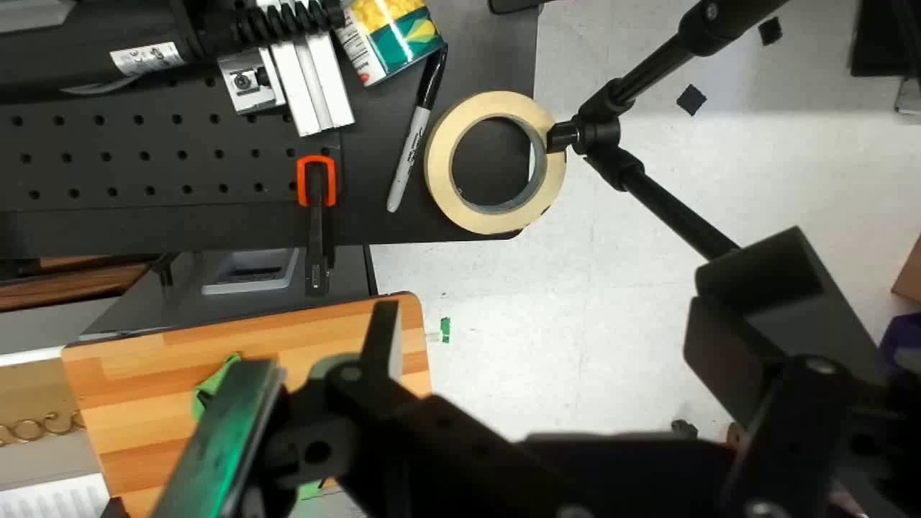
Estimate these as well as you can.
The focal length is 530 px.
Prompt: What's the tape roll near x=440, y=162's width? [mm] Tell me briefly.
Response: That'd be about 100 mm.

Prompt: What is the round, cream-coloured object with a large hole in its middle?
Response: It is a roll of tape.

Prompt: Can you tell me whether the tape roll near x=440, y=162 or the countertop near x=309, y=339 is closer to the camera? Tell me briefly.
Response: The tape roll, it seems.

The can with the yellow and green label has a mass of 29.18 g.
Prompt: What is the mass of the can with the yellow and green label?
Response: 29.18 g

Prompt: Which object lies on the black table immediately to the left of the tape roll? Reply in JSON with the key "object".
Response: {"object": "marker"}

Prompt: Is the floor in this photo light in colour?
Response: Yes, it is.

